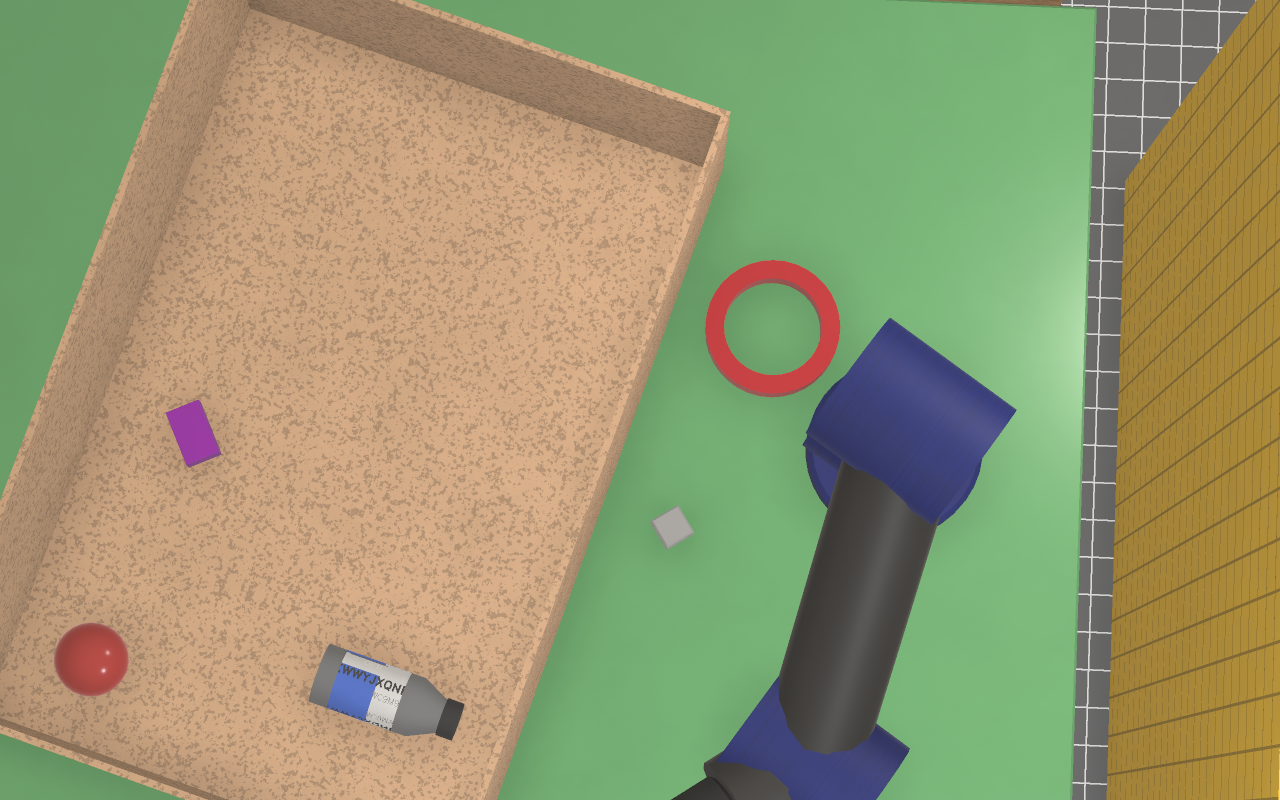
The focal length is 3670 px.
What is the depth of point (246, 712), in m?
2.83
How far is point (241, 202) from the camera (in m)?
2.88
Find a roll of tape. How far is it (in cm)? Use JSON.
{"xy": [792, 280], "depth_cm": 285.5}
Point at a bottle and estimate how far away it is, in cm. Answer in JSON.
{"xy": [383, 695], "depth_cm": 278.9}
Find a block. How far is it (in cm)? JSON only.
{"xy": [672, 527], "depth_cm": 283.1}
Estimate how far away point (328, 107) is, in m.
2.89
